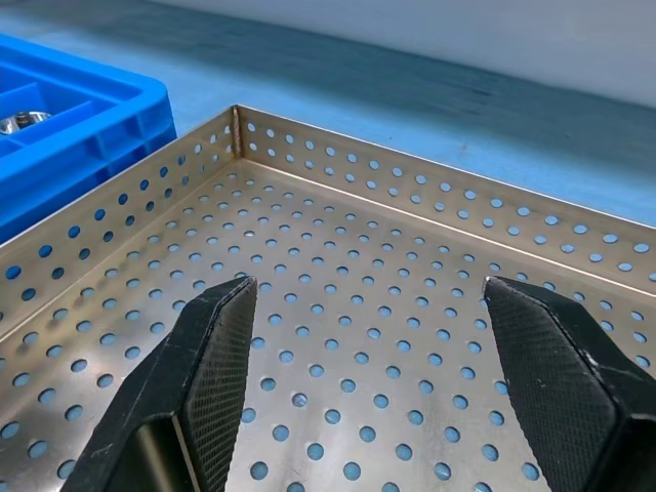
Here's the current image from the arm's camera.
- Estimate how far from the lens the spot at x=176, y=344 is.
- 2.7 in, roughly.
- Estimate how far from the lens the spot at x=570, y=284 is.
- 8.8 in, roughly.
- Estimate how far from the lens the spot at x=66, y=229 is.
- 7.5 in, roughly.
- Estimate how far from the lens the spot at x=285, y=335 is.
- 7.4 in, roughly.
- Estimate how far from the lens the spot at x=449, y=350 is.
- 7.4 in, roughly.
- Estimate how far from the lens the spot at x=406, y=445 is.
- 6.2 in, roughly.
